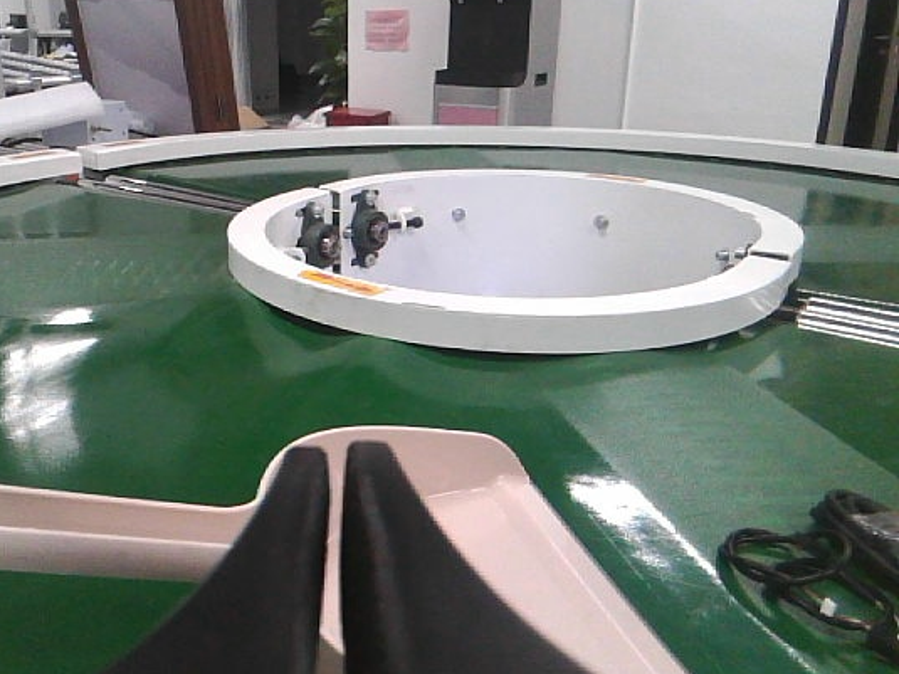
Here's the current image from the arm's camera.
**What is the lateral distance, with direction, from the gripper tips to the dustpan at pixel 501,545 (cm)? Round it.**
8 cm to the right

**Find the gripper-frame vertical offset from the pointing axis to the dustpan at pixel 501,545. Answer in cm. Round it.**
19 cm down

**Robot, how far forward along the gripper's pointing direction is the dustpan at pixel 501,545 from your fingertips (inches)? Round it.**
9 in

